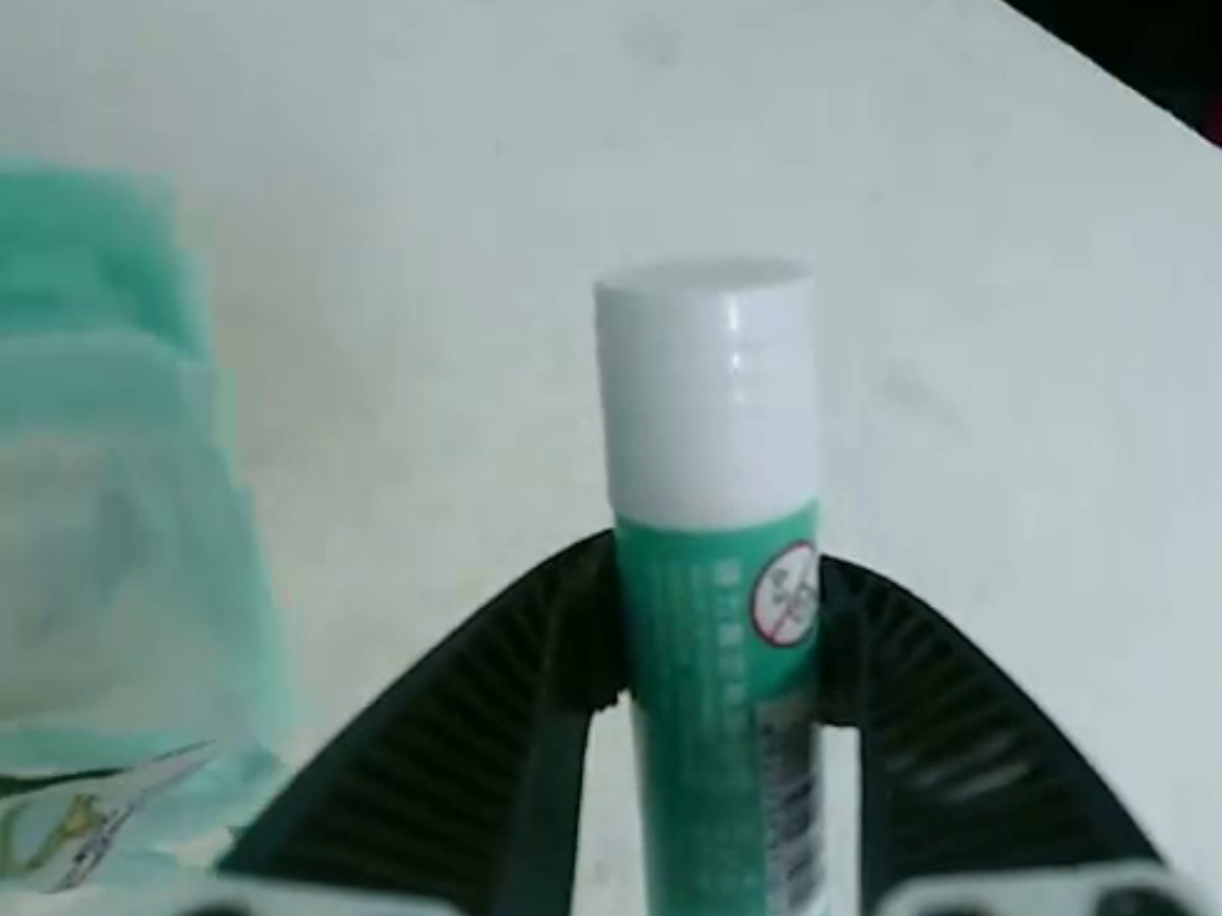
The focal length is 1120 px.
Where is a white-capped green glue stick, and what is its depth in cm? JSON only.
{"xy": [703, 344], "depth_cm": 11.3}
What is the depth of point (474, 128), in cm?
33.8
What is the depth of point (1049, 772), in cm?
9.6
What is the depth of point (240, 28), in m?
0.33
